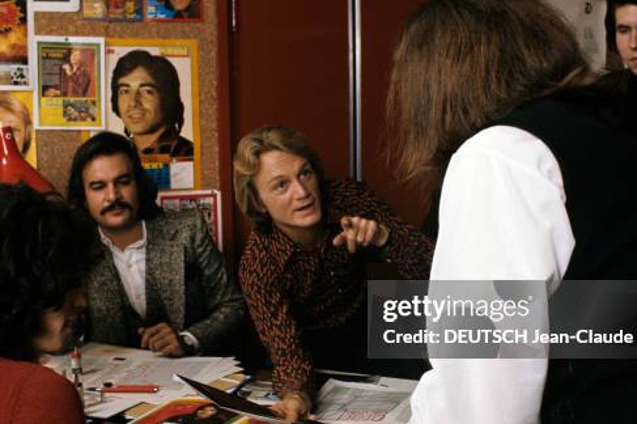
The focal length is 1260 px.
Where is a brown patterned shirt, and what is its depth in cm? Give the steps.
Location: (318, 279)
Endpoints: (260, 336), (389, 208)
Size in the image = sqrt((389 - 260)^2 + (336 - 208)^2) = 182 px
Physical size ≈ 42.7 cm
Distance = focal length * physical size / size in the image = 1260 * 42.7 / 182 = 295.6 cm
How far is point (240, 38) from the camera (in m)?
3.553
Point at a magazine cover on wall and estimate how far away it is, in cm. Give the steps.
Location: (157, 106)
Endpoints: (139, 39), (181, 189)
Size in the image = sqrt((181 - 139)^2 + (189 - 39)^2) = 156 px
Physical size ≈ 42.8 cm
Distance = focal length * physical size / size in the image = 1260 * 42.8 / 156 = 345.7 cm
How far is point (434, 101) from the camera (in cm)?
197.0
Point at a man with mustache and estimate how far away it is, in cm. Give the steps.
Location: (149, 261)
Endpoints: (86, 143), (199, 352)
Size in the image = sqrt((199 - 86)^2 + (352 - 143)^2) = 238 px
Physical size ≈ 60.4 cm
Distance = focal length * physical size / size in the image = 1260 * 60.4 / 238 = 319.8 cm
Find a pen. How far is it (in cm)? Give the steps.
Location: (127, 389)
Endpoints: (92, 389), (158, 389)
Size in the image = 158 - 92 = 66 px
Physical size ≈ 13.6 cm
Distance = focal length * physical size / size in the image = 1260 * 13.6 / 66 = 259.6 cm
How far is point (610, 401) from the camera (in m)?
1.843
